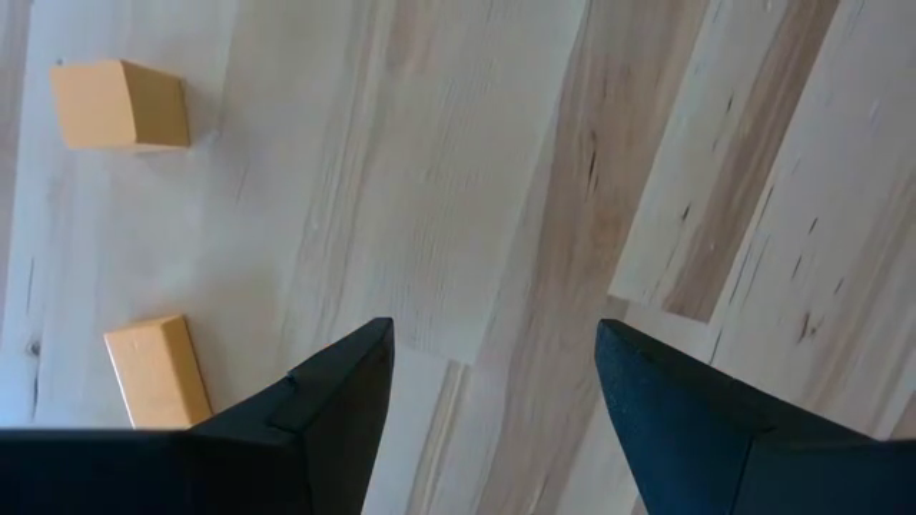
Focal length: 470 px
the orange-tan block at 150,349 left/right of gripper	left
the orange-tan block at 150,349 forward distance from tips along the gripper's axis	7.9 cm
